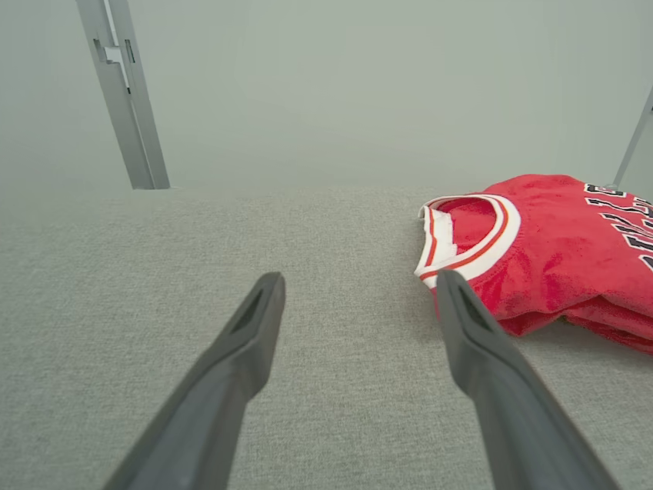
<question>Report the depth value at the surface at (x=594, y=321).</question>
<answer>Roughly 21.5 centimetres.</answer>
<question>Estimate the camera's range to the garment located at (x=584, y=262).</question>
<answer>21.7 centimetres, roughly.</answer>
